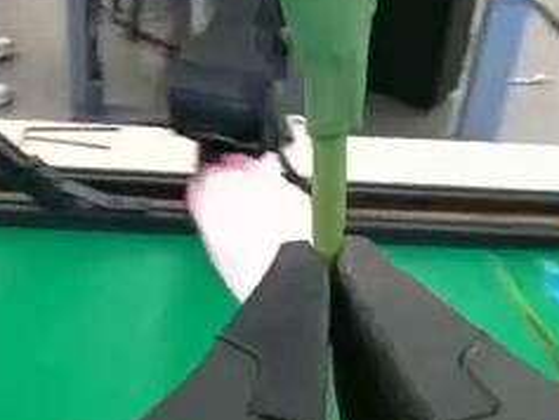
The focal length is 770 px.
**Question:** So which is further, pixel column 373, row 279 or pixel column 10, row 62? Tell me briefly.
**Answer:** Pixel column 10, row 62 is further.

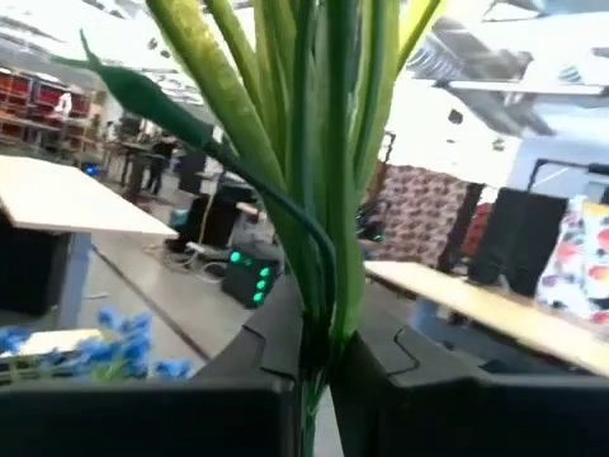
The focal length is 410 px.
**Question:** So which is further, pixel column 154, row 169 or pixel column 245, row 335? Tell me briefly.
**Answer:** Pixel column 154, row 169 is further.

